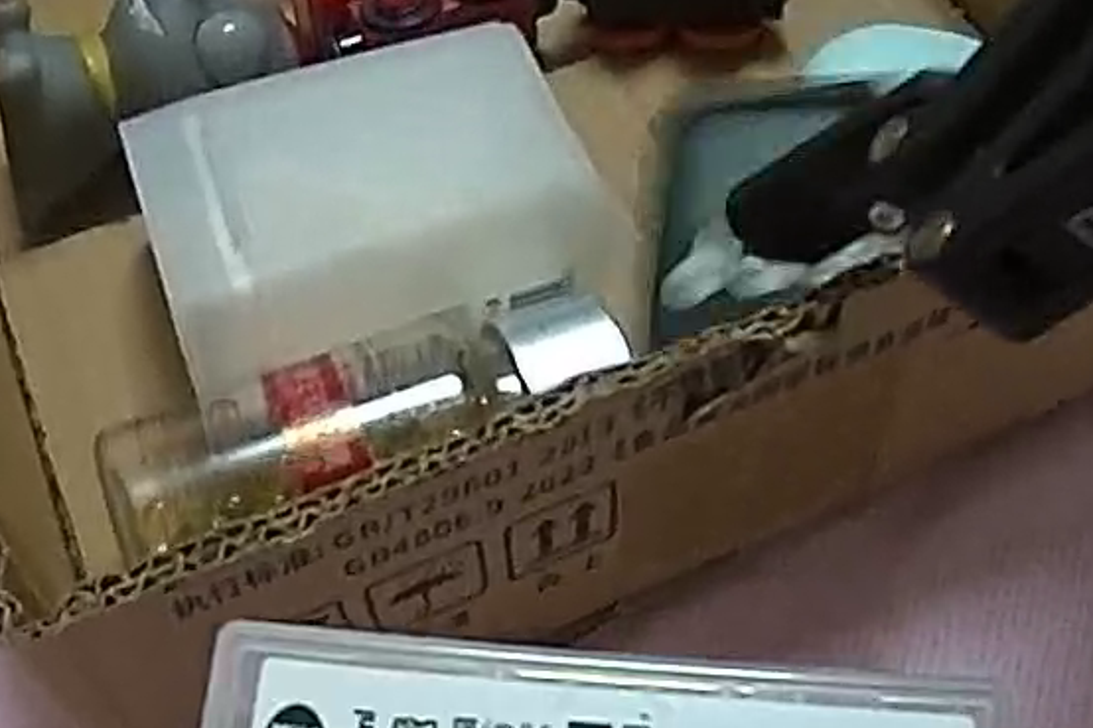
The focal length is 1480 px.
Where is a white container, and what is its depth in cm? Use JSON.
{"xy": [369, 190], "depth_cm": 26.3}
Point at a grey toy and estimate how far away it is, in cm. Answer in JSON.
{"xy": [182, 30], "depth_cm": 29.3}
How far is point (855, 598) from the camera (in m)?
0.284
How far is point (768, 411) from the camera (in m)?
0.241
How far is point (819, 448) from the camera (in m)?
0.261
